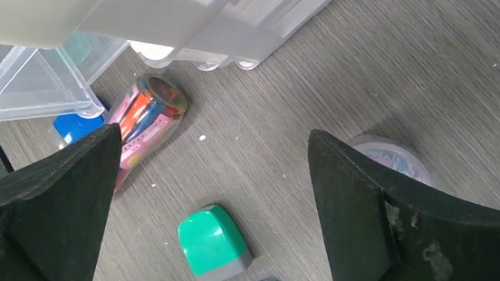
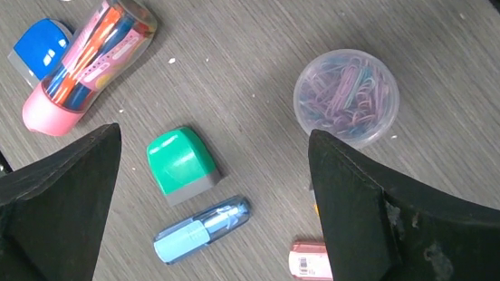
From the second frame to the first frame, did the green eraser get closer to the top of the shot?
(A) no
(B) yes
(A)
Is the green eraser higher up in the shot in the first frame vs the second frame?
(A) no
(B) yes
(A)
